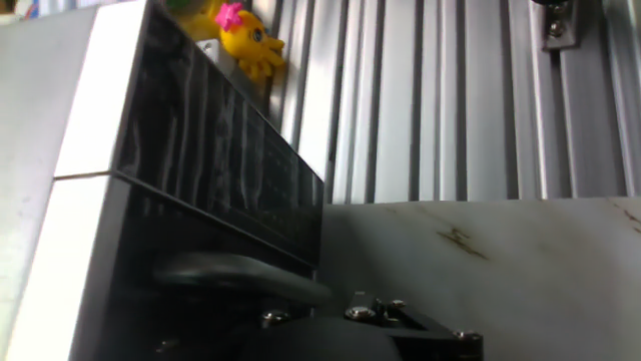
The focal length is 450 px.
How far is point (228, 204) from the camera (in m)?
0.236
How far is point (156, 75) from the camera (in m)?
0.186
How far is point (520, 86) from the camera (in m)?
0.403
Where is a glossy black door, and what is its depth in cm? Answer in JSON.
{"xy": [210, 171], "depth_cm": 22.1}
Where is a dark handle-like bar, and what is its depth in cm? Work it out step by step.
Position in the image: (241, 276)
Edge pixels: (241, 289), (246, 257)
Apparent span = √((246 - 241)² + (289 - 257)²) = 32 px
True span ≈ 1.4 cm
Distance = focal length · true span / apparent span = 450 · 1.4 / 32 = 19.7 cm
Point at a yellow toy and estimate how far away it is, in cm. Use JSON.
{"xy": [245, 40], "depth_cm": 45.8}
